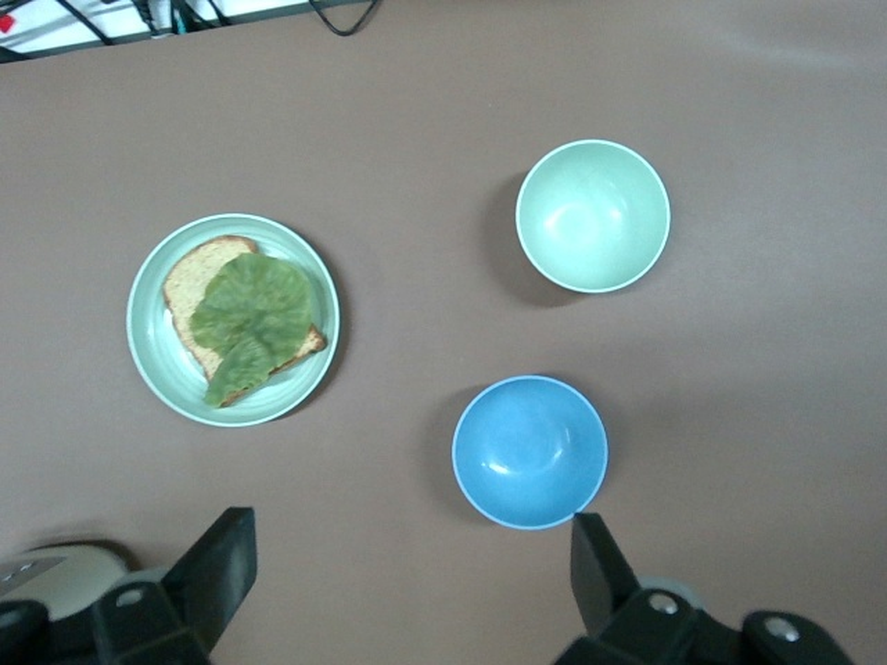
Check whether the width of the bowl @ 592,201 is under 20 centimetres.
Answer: yes
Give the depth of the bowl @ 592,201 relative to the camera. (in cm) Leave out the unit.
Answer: 50.6
